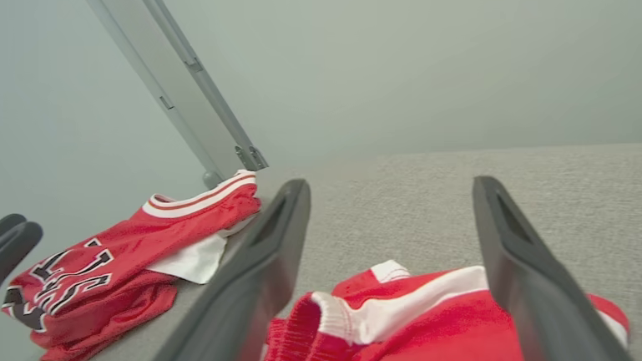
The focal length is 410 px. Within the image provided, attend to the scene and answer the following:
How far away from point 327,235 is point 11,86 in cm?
79.9

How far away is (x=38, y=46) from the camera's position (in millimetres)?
865

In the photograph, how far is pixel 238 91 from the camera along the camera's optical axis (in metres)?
1.06

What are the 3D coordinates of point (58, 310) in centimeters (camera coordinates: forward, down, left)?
(36.5, 10.5, 21.2)

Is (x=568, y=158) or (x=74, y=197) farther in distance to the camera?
(x=74, y=197)

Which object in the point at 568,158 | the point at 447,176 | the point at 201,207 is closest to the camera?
the point at 568,158

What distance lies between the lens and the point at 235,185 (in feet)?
1.44

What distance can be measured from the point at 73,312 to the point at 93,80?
2.320ft

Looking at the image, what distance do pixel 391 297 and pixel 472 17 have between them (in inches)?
19.88

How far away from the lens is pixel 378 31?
27.02 inches

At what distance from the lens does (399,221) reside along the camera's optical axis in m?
0.32

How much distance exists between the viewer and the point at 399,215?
13.05 inches

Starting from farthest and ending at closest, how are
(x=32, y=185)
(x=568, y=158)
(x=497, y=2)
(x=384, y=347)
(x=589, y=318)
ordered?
(x=32, y=185), (x=497, y=2), (x=568, y=158), (x=384, y=347), (x=589, y=318)

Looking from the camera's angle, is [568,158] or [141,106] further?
[141,106]

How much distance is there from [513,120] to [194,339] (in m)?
0.66

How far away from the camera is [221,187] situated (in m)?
0.44

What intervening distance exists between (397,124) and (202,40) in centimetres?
54.1

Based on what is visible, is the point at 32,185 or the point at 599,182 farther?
the point at 32,185

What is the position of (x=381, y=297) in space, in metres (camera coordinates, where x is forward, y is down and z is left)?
(0.208, 0.059, -0.031)

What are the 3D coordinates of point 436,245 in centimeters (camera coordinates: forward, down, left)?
(27.7, 4.5, -7.9)

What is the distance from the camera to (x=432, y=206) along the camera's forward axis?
31.8 cm

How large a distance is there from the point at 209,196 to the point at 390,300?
11.12 inches

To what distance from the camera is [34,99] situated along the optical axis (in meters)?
0.86
